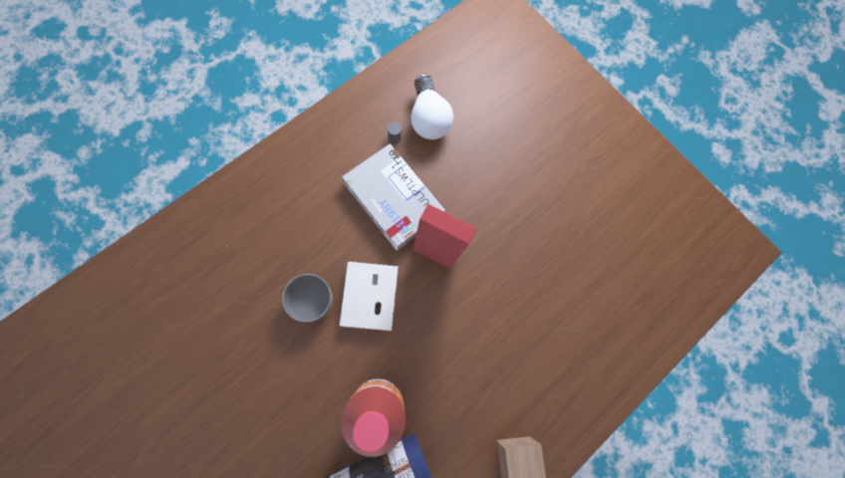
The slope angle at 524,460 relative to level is 0 degrees.
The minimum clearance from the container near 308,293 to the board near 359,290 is 1.3 centimetres.
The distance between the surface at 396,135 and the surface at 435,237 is 19.0 centimetres.
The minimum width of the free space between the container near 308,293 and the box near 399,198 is 9.6 centimetres.
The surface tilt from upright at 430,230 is 1 degree.
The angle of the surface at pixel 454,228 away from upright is 90 degrees.
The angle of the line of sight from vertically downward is 14 degrees.
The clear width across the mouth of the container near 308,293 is 5.5 centimetres.
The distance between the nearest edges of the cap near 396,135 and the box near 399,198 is 1.2 centimetres.
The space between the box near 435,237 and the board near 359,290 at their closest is 3.2 centimetres.
